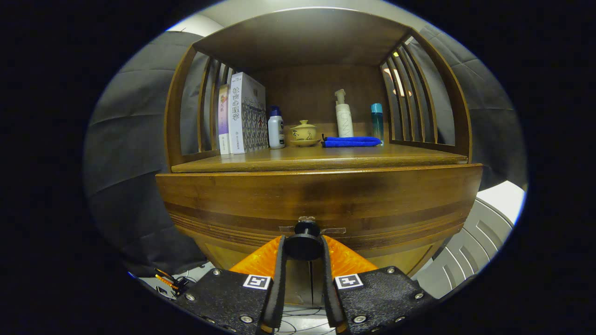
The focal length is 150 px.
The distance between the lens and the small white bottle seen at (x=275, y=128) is 382 mm.
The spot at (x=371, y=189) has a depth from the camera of 136 mm.
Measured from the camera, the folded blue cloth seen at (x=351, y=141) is 334 mm away.
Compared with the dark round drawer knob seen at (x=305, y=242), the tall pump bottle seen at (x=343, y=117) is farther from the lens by 274 mm.
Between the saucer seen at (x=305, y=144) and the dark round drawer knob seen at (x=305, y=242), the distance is 313 mm.
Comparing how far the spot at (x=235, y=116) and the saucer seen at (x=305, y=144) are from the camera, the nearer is the spot at (x=235, y=116).
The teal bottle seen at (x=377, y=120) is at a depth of 376 mm.
